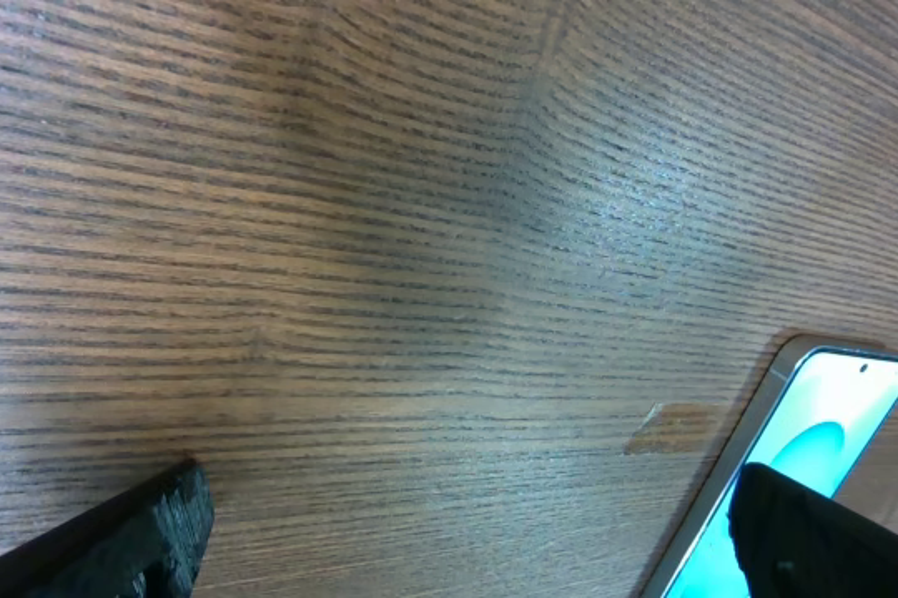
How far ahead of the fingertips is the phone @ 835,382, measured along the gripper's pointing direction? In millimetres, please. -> 67 millimetres
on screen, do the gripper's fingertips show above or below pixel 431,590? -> above
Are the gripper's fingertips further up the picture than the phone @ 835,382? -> no
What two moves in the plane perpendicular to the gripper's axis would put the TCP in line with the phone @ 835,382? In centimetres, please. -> 11.2 centimetres to the right and 2.4 centimetres down
